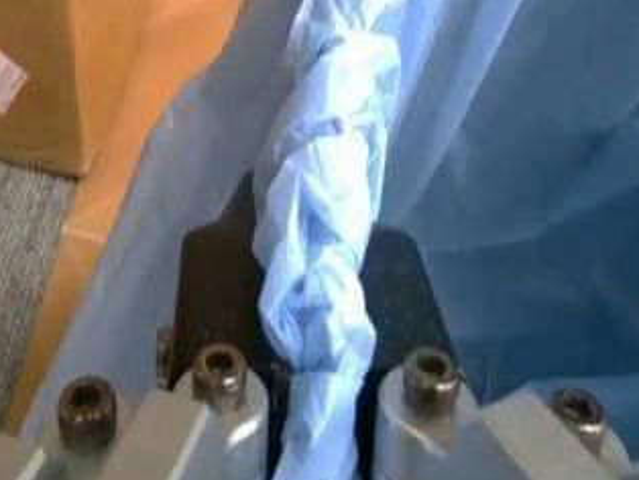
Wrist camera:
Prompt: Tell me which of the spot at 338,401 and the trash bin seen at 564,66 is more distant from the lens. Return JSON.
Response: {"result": "trash bin seen at 564,66"}

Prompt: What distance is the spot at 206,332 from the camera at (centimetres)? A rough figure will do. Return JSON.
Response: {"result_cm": 10}

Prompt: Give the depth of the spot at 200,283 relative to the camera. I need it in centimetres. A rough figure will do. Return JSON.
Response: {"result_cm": 11}

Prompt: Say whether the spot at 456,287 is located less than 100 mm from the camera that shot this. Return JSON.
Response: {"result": false}

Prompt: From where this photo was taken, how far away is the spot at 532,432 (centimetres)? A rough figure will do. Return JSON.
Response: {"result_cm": 8}

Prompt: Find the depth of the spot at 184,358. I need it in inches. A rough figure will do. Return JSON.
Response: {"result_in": 4}

